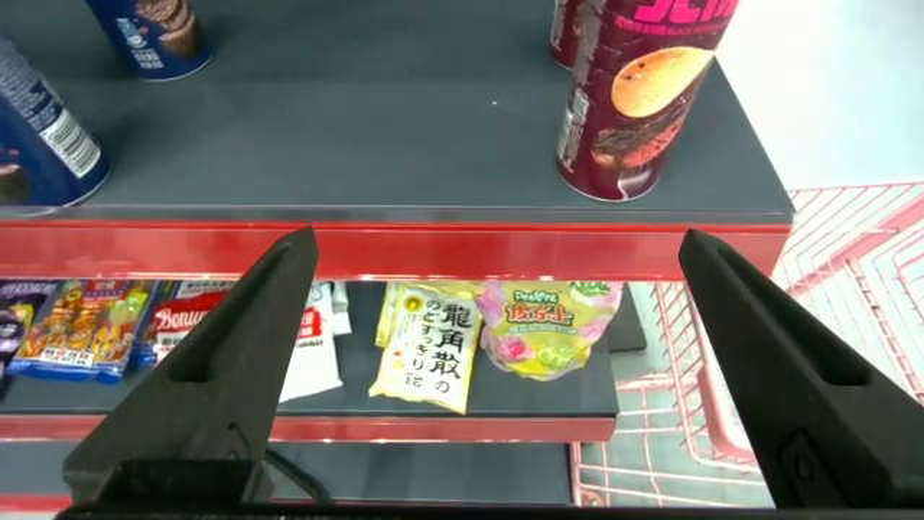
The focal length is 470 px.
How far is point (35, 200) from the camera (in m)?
0.276
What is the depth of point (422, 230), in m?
0.279
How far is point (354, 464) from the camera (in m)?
0.953
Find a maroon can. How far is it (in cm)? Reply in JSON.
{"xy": [635, 103], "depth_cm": 23.1}
